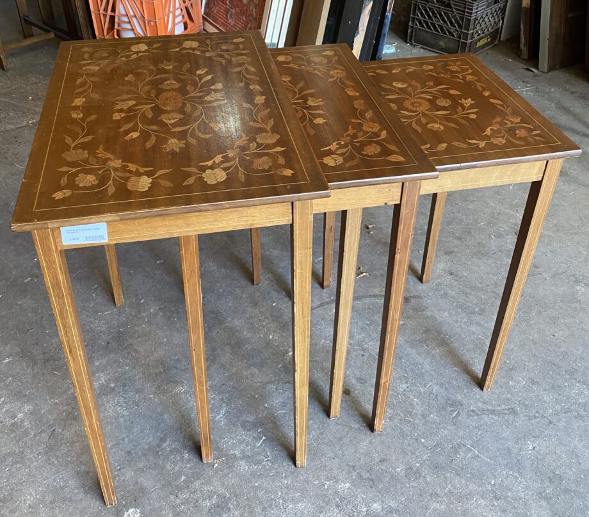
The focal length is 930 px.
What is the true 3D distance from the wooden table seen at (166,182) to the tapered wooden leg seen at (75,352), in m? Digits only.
0.301

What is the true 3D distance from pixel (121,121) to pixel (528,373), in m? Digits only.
0.955

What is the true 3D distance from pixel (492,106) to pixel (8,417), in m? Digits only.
1.057

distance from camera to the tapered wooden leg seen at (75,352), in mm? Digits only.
1419

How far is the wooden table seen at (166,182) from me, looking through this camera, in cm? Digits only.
135.8

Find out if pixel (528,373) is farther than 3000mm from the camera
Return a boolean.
false

